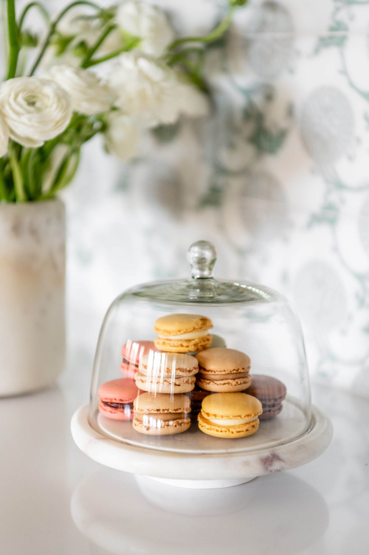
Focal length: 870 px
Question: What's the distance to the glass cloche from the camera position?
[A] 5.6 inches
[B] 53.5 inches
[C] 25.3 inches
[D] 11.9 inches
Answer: C

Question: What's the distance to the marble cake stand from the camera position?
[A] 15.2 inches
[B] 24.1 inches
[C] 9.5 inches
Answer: B

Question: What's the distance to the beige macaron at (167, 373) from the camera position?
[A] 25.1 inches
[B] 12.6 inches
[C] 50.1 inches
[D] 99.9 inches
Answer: A

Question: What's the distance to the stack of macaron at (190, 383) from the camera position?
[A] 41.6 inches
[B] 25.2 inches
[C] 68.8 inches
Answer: B

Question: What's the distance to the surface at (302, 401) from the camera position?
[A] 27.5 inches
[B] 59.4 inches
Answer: A

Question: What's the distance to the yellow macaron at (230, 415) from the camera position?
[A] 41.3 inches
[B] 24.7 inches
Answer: B

